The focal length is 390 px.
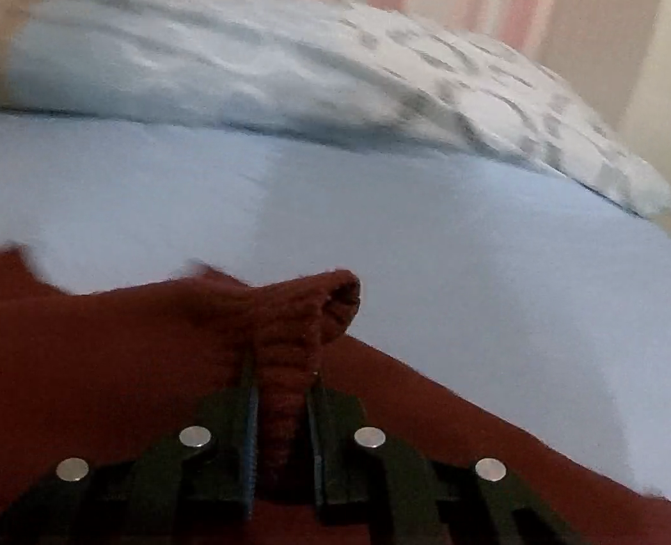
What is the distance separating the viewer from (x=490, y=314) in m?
0.317

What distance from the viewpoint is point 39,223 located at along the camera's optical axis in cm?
26.4

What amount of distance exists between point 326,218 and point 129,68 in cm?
31.0

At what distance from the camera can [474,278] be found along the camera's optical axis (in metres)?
0.345

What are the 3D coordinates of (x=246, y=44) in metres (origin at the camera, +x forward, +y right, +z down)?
(0.416, -0.100, -0.279)

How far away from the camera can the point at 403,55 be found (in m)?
0.517

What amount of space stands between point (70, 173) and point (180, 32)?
0.750ft

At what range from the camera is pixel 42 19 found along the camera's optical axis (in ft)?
1.169

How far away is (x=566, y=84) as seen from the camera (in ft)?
2.534

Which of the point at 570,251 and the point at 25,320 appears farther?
the point at 570,251

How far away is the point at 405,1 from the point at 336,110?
103.9 centimetres

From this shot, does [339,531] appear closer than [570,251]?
Yes

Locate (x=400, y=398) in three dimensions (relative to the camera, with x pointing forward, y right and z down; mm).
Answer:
(174, 31, 57)

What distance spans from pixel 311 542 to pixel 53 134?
50.4cm

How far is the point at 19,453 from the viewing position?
0.123m

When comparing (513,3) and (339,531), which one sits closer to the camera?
(339,531)

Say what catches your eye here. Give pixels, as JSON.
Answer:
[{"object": "garment", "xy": [307, 322]}]

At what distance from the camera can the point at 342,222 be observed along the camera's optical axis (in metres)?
0.358
